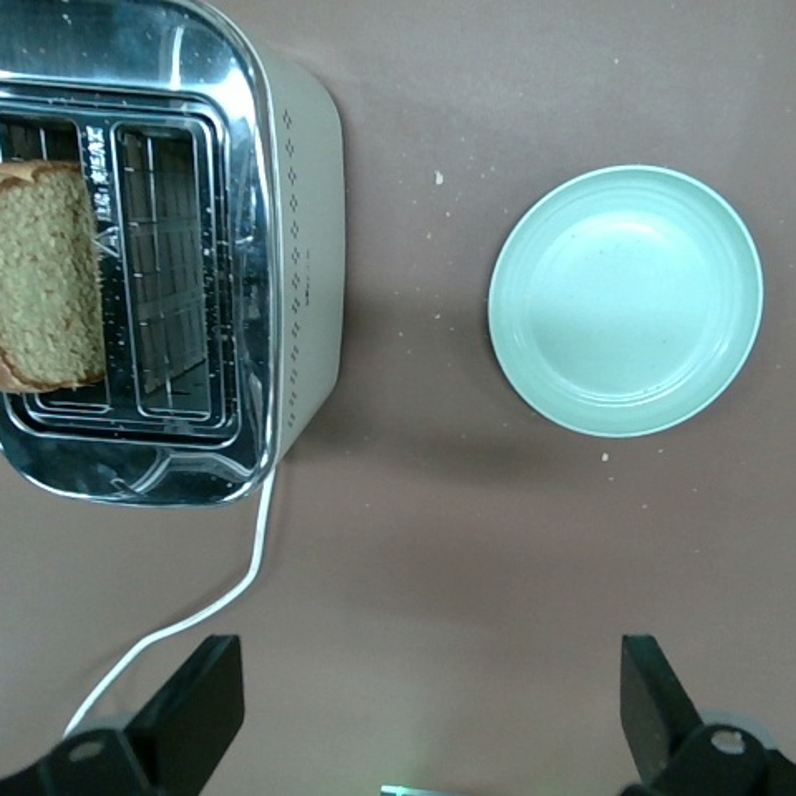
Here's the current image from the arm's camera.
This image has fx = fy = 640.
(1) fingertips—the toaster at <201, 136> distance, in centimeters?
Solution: 24.5 cm
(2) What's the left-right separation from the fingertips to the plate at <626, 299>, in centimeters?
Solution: Right by 12.3 cm
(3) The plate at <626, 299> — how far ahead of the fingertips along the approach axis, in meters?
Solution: 0.331 m
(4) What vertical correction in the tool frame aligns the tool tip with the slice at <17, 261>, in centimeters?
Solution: Up by 11.5 cm
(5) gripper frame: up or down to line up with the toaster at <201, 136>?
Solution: Up
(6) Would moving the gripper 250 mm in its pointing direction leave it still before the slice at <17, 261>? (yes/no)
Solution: No
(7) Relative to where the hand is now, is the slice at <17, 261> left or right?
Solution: Left
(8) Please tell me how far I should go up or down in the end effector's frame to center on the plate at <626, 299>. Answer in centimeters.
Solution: Up by 11.3 cm
